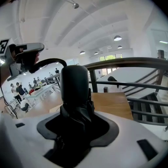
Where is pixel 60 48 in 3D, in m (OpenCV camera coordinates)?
(-2.106, -3.358, 3.741)

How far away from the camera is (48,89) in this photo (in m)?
1.223

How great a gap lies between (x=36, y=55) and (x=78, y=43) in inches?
220.36

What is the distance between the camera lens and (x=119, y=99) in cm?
34.5

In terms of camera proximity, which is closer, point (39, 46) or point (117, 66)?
point (39, 46)

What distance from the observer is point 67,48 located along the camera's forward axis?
4153 mm

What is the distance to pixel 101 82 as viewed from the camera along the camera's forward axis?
58.8cm

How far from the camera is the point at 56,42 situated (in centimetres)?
289.7

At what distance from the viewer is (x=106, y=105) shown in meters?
0.332

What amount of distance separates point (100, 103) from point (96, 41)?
19.780 feet

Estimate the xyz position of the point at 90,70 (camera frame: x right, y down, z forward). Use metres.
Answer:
(0.087, -0.157, 0.593)

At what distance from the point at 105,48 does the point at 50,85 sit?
256.37 inches

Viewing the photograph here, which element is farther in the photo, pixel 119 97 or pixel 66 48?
pixel 66 48

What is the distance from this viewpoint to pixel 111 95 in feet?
1.351

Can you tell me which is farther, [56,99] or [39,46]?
[56,99]

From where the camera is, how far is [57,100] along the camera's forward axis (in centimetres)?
52.4

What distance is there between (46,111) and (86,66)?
66.3 centimetres

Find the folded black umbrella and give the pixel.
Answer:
[74, 81]
